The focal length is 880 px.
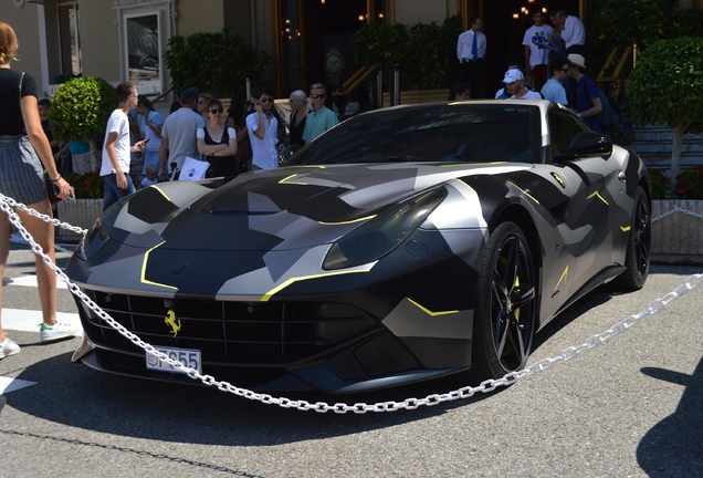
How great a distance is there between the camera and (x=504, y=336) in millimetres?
3955

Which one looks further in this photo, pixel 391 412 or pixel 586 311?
pixel 586 311

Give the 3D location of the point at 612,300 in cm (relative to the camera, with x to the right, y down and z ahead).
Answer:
(179, 42, 601)

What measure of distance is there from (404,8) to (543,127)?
12.4 metres

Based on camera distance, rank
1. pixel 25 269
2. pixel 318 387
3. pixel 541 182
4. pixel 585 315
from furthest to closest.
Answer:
pixel 25 269 → pixel 585 315 → pixel 541 182 → pixel 318 387

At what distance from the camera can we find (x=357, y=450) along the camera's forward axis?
10.9ft

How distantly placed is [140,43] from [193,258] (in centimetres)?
1735

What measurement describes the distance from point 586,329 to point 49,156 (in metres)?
3.28

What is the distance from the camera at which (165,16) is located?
1930 centimetres

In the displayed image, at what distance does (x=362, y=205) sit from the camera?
12.7ft

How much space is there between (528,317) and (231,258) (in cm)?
150

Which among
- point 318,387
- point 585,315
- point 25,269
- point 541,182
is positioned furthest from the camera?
point 25,269

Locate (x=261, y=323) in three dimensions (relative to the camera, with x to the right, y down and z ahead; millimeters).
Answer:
(-359, 337, 3500)

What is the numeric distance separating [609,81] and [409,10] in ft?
16.2

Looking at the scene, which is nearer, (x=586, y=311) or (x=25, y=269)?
(x=586, y=311)

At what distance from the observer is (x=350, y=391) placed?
346 cm

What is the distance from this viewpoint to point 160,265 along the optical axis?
3727 millimetres

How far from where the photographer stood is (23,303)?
6.88 m

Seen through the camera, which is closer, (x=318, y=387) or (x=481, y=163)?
(x=318, y=387)

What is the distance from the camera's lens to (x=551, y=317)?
453 cm

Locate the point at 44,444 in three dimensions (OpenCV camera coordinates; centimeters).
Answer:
(-124, 83, 355)

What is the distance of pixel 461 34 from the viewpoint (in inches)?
568

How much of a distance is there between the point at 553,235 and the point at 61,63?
67.7 feet
